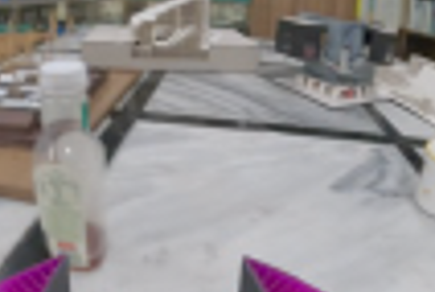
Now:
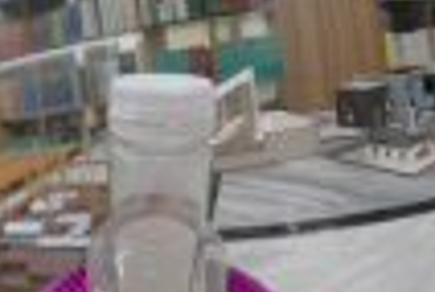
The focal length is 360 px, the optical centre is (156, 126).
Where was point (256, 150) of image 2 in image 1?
[200, 57]
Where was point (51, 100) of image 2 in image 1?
out of view
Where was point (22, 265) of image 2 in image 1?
out of view
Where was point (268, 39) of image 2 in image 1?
out of view
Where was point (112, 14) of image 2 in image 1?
out of view
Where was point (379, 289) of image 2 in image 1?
[262, 178]
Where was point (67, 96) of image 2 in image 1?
out of view
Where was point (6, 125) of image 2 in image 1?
out of view
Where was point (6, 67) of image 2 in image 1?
out of view
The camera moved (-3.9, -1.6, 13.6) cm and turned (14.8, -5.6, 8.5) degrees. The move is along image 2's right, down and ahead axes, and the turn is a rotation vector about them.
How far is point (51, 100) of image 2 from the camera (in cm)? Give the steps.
Match in image 1: out of view, so can't triangulate
Depth by eye ≈ 268.3 cm
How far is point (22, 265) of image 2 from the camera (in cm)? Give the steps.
Match in image 1: out of view, so can't triangulate
Depth by eye ≈ 46.6 cm
